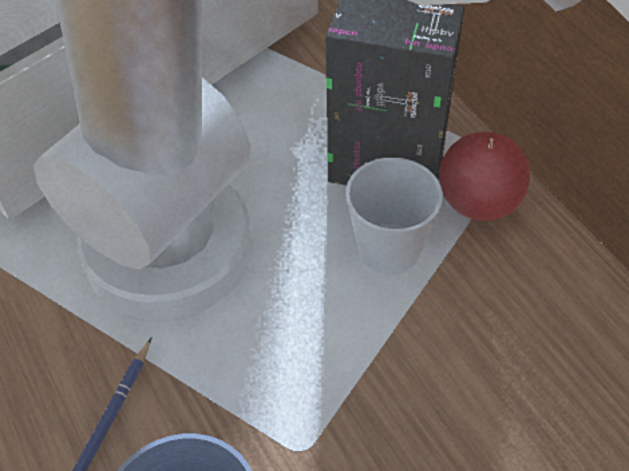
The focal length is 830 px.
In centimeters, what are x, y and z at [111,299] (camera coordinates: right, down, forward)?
(-16.2, 5.1, 68.2)

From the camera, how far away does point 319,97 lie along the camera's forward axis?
84.5 centimetres

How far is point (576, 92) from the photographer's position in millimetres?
1006

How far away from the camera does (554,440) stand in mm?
619

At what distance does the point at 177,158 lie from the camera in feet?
1.915

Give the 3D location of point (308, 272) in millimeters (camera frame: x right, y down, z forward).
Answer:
(-5, 31, 716)

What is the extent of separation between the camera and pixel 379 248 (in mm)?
674

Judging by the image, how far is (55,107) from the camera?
0.701m

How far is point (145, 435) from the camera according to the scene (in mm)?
633

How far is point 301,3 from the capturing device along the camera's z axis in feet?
2.842

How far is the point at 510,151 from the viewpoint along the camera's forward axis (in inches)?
27.53
